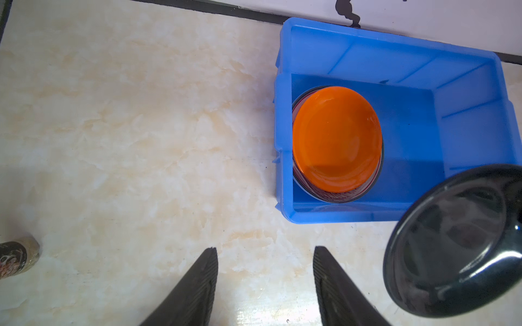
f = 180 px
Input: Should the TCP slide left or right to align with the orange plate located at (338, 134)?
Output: Right
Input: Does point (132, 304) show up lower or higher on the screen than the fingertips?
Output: Lower
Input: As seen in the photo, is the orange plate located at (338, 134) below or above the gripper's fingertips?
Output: Above
